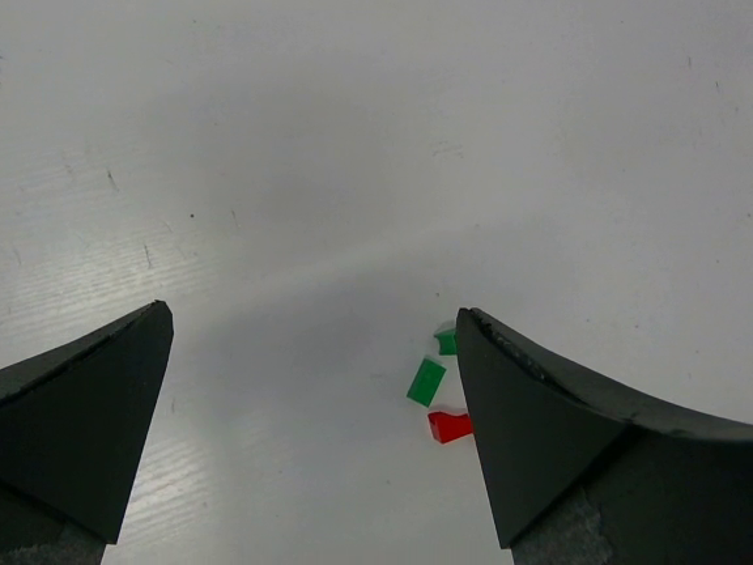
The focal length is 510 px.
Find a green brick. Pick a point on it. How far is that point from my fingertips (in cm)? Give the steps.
Where the fingertips would meet: pixel (312, 315), depth ≈ 14.9 cm
Green brick: pixel (429, 376), depth ≈ 37.6 cm
Ahead = object depth − fingertip depth = 37.6 − 14.9 = 22.7 cm
Right of the fingertips ≈ 7.7 cm
Down from the fingertips ≈ 7.2 cm
Straight-line distance = √(ahead² + right² + down²) = √(22.7² + 7.7² + 7.2²) = 25.0 cm
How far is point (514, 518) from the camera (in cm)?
10.4
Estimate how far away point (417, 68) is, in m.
0.402
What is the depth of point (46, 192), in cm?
33.6
